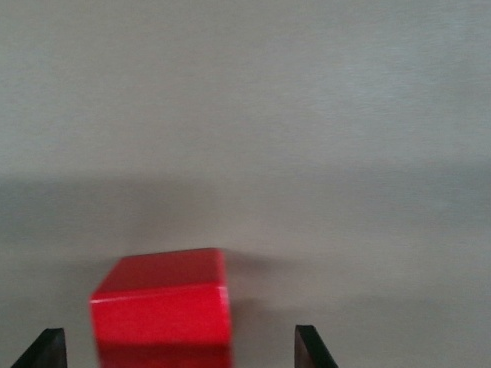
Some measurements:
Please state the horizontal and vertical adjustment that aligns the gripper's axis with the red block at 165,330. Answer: 0.005 m left, 0.012 m up
